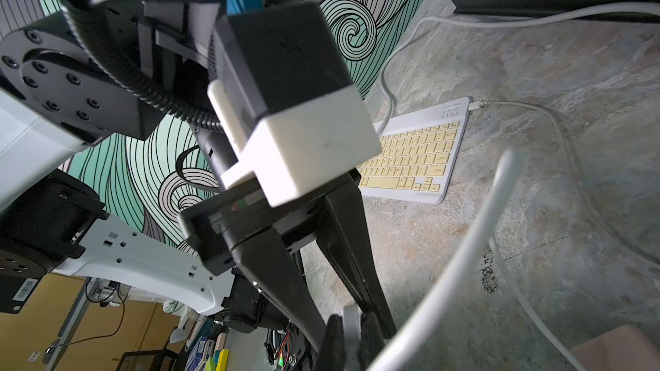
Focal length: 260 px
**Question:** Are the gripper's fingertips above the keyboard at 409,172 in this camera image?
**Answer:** No.

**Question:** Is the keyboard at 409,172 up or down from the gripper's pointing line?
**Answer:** It's down in the gripper's frame.

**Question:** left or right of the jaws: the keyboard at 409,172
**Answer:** Right, that's it.

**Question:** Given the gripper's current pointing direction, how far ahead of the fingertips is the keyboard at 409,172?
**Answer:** 295 millimetres forward.

